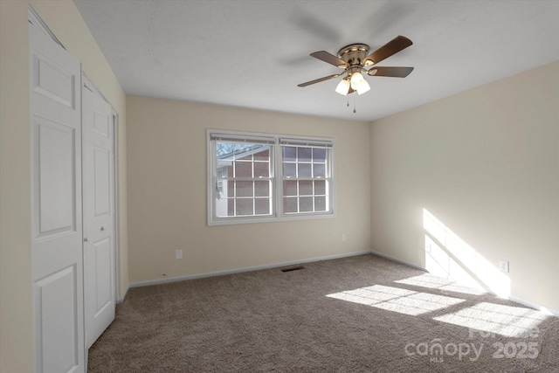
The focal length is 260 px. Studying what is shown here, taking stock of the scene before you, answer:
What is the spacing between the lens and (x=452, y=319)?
2.57 m

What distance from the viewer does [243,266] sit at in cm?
407

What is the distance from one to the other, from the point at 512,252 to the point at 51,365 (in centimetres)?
420

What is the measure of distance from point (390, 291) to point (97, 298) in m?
3.17

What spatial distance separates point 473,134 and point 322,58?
2.52 metres

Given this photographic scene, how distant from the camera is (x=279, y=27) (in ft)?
6.61

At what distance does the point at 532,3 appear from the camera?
1.76 m

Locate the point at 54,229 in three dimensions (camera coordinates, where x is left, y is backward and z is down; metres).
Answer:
(1.25, -1.45, 0.24)

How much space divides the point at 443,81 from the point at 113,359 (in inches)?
168

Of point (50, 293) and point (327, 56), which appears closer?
point (50, 293)

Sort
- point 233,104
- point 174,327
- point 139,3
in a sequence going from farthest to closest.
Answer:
1. point 233,104
2. point 174,327
3. point 139,3

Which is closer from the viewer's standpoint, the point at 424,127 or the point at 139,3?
the point at 139,3

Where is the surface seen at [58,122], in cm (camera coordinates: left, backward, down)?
(125, -148, -36)

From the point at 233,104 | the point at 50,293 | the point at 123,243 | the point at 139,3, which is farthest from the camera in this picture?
the point at 233,104

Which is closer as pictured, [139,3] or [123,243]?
[139,3]

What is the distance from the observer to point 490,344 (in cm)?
215

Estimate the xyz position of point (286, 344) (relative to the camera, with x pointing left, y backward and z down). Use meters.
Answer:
(-0.06, -2.19, 1.33)

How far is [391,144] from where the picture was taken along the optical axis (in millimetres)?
4594

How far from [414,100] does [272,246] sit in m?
3.08

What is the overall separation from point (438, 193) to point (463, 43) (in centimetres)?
219

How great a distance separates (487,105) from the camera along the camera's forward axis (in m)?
3.18

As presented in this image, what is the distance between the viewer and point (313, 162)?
4.76 m

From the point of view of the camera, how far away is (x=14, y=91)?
1128 millimetres
